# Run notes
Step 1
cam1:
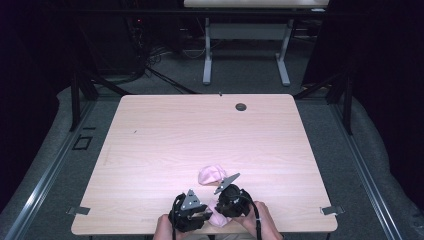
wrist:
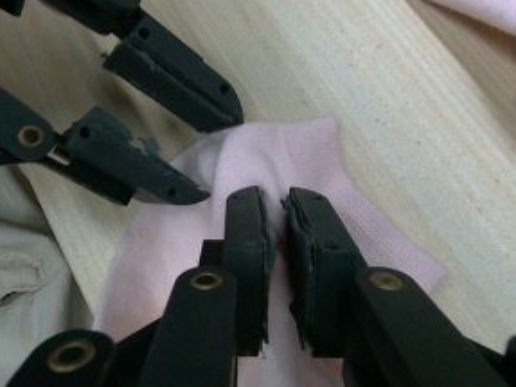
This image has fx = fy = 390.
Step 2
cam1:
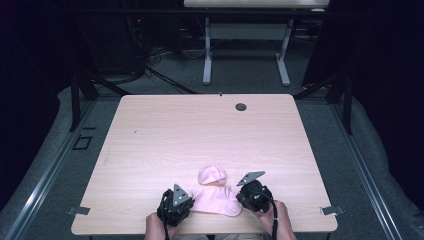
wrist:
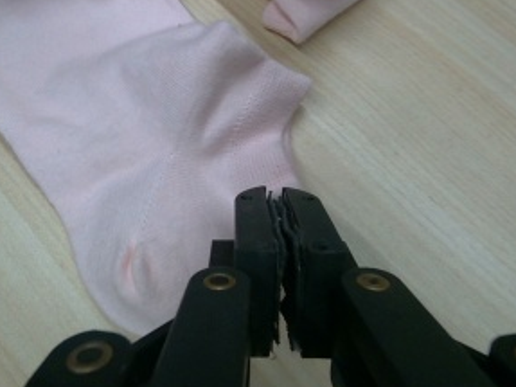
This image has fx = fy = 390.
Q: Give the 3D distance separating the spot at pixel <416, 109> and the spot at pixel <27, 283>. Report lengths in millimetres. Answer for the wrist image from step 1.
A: 173 millimetres
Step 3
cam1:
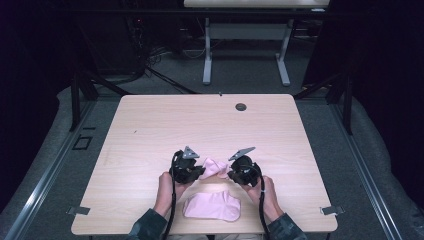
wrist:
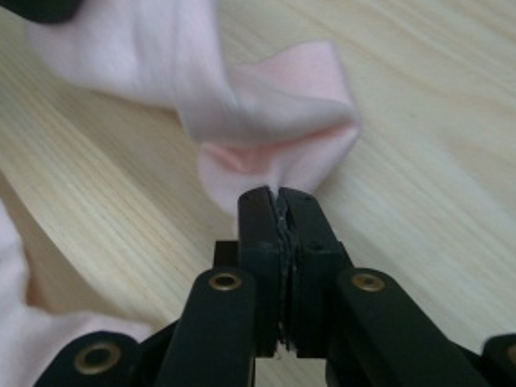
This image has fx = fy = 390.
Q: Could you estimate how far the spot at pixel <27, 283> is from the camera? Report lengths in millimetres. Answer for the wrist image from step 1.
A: 169 millimetres
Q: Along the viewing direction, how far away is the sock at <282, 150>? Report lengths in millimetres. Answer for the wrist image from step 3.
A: 111 millimetres
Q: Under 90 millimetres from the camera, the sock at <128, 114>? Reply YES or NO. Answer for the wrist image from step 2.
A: NO
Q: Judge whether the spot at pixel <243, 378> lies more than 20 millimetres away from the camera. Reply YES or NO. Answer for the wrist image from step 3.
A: YES
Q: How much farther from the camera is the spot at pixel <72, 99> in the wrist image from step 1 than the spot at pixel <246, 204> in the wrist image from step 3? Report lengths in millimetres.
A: 51 millimetres
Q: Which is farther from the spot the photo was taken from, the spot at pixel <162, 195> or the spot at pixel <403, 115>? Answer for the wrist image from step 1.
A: the spot at pixel <403, 115>
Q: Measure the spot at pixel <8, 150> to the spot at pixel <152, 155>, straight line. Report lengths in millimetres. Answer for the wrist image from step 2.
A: 54 millimetres
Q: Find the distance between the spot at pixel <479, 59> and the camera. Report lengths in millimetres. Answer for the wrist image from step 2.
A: 143 millimetres
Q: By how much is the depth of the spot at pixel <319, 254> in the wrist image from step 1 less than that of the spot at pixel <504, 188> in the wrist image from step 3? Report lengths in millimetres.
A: 63 millimetres
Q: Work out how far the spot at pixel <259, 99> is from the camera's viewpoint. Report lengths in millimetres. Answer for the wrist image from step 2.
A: 124 millimetres
